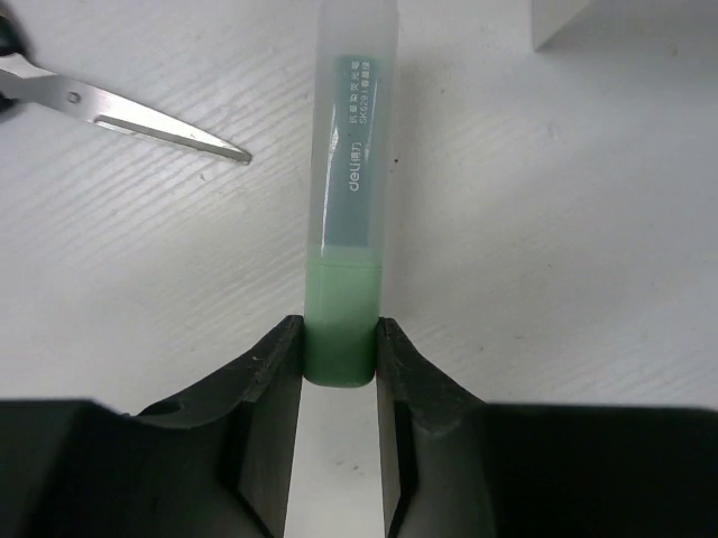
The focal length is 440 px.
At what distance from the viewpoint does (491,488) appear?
33 mm

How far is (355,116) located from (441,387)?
0.251 ft

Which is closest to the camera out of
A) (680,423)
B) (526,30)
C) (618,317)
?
(680,423)

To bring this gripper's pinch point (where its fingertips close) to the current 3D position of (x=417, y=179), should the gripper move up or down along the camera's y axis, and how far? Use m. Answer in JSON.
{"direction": "up", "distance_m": 0.056}

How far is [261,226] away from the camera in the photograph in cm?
18.4

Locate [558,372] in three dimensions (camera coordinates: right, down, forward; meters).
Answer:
(0.090, 0.043, 0.194)

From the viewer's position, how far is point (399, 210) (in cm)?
18.2

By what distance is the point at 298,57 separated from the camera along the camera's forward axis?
17.2 centimetres

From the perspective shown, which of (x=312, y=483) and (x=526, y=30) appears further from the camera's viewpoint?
(x=312, y=483)

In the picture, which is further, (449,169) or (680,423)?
(449,169)

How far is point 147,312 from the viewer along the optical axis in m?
0.192

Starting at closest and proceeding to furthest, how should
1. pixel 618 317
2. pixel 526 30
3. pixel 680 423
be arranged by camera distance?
pixel 680 423
pixel 526 30
pixel 618 317

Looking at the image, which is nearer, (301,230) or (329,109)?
(329,109)

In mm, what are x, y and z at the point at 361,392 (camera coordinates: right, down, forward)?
(3, 52, 197)

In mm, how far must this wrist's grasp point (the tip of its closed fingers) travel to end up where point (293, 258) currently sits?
49

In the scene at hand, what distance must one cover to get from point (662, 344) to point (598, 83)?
11.5 cm

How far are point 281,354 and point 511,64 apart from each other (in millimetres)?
145

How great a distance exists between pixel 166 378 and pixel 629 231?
211 mm

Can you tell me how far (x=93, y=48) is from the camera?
17.2cm

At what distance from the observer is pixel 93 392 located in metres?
0.199

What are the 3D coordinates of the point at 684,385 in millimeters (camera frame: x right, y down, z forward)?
(148, 49, 194)

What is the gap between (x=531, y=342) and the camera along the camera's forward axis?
191 mm

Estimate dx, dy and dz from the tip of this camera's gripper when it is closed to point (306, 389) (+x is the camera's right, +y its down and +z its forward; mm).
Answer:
(-16, 34, 48)

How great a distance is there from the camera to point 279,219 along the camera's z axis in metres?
0.183

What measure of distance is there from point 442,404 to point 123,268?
16.2cm

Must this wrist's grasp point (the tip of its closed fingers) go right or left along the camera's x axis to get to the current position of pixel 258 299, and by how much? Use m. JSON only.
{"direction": "left", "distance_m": 0.036}
